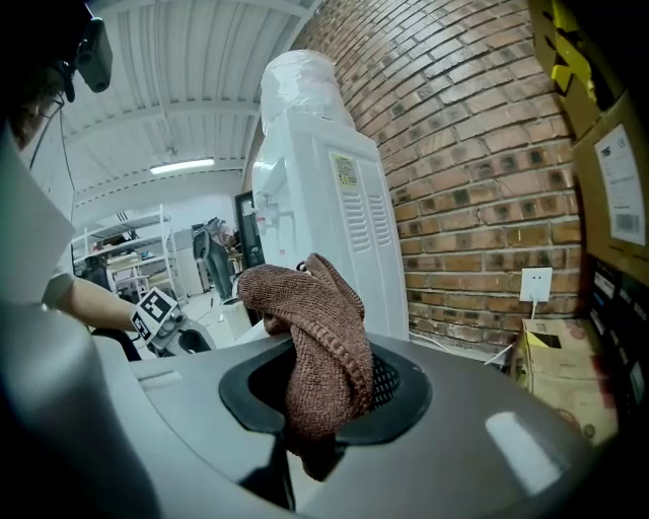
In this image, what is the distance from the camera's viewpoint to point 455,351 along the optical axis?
1.265ft

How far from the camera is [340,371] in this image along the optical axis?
7.3 centimetres

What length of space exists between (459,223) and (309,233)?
42.6cm

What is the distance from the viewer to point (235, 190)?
11.163 ft

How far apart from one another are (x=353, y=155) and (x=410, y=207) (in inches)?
11.07

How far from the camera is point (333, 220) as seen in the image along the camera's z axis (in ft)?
0.84

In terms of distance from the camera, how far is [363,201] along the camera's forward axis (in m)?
0.31

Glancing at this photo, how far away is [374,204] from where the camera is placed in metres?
0.34

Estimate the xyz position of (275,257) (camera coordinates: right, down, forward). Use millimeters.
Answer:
(-155, 6, 450)

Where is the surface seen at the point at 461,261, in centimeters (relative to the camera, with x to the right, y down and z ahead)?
(39.8, 1.5, 36.3)

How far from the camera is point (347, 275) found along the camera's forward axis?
269 mm

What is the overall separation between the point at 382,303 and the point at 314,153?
1.107ft

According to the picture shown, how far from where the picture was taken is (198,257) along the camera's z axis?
1847 millimetres

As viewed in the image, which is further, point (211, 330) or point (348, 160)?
point (211, 330)

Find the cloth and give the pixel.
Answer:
(318, 335)

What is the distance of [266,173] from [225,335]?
1.41m

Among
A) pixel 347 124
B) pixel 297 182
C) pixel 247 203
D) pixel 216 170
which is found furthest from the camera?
pixel 216 170
